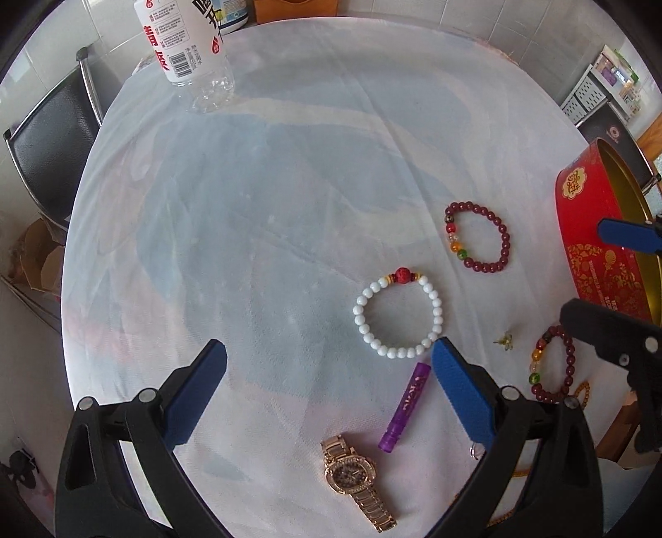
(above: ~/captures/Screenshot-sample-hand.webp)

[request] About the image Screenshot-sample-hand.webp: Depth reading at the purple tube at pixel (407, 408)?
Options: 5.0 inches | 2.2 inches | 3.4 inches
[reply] 5.0 inches
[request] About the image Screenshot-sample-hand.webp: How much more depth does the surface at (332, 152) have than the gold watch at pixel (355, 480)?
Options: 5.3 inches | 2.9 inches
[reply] 2.9 inches
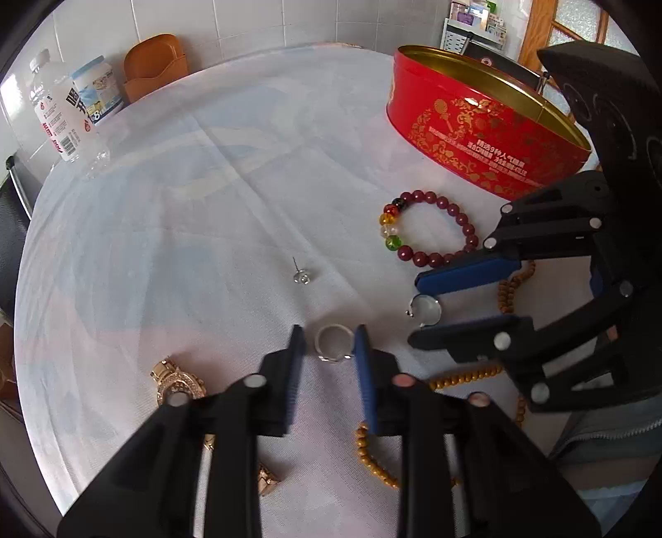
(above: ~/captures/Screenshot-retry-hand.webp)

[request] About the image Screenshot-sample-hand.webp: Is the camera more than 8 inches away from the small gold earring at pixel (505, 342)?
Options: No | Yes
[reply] No
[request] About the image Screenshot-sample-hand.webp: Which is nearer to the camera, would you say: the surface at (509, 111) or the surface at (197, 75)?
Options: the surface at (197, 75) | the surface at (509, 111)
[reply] the surface at (197, 75)
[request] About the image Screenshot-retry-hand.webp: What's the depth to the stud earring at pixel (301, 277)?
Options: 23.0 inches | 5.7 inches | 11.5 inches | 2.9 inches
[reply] 5.7 inches
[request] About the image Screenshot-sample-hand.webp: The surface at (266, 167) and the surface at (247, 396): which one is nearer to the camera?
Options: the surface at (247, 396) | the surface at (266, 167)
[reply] the surface at (247, 396)
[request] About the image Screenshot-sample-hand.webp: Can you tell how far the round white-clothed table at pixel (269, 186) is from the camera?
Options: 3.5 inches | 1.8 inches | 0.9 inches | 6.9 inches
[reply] 6.9 inches
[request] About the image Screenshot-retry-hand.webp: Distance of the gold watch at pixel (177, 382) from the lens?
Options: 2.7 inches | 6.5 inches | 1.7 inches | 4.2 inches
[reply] 4.2 inches
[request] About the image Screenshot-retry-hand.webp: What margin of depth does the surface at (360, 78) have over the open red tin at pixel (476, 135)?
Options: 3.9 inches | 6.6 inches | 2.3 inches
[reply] 6.6 inches
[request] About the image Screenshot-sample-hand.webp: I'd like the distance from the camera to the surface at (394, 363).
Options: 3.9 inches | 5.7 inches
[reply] 5.7 inches
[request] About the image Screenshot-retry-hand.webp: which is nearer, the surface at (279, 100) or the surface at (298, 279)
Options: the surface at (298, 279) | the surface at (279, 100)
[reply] the surface at (298, 279)
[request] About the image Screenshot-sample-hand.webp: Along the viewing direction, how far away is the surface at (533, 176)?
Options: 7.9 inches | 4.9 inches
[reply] 7.9 inches
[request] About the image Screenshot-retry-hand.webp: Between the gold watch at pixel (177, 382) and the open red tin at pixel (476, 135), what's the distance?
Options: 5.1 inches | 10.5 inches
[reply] 10.5 inches
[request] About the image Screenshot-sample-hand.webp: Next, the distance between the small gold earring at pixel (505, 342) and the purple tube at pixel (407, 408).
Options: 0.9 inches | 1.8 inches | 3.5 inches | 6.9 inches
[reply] 3.5 inches
